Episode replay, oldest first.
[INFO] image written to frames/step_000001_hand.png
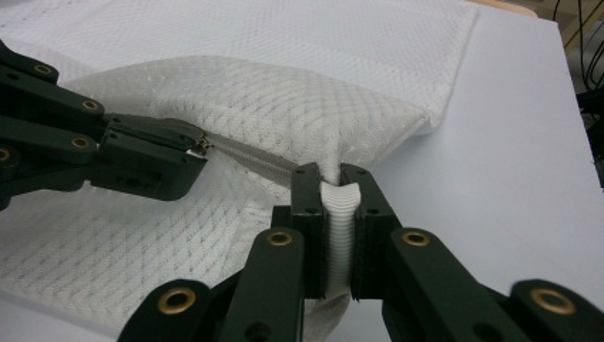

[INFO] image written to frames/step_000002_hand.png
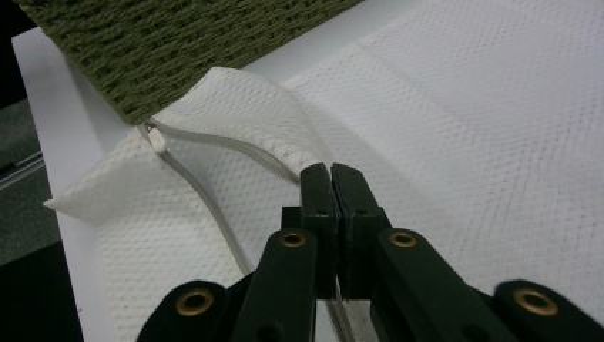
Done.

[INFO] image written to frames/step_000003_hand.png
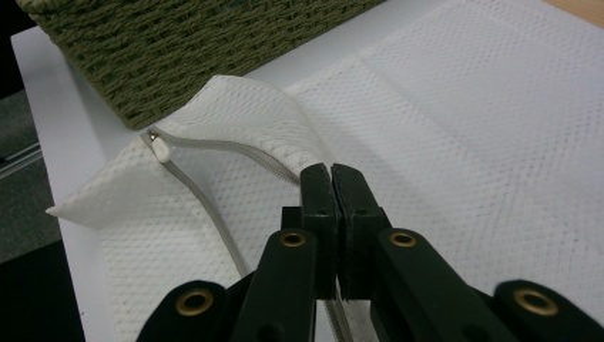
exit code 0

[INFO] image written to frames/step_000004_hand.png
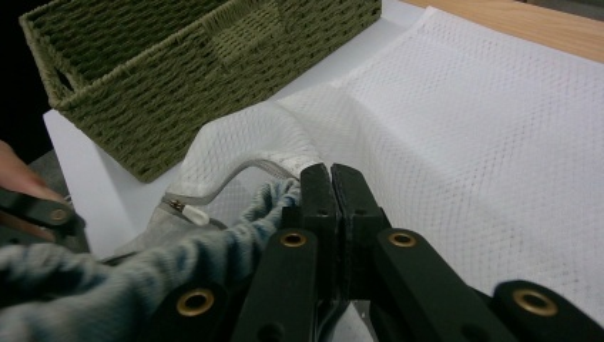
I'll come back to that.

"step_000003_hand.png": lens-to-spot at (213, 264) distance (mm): 211
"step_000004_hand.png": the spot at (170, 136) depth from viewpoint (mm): 326
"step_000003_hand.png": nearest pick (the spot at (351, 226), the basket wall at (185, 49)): spot at (351, 226)
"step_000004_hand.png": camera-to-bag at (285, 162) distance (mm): 164
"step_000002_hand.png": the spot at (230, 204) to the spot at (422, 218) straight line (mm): 131
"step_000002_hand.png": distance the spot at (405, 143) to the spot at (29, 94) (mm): 389
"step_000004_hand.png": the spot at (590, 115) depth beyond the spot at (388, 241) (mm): 196
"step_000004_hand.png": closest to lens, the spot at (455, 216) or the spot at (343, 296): spot at (343, 296)
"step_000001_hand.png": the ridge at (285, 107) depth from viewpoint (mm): 143
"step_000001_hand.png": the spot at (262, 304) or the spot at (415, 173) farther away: spot at (415, 173)
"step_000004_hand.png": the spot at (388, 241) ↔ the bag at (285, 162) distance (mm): 100
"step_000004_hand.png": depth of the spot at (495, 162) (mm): 263
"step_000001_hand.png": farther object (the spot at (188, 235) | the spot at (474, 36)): spot at (474, 36)
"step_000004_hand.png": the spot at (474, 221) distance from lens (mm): 239
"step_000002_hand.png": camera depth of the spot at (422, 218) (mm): 200
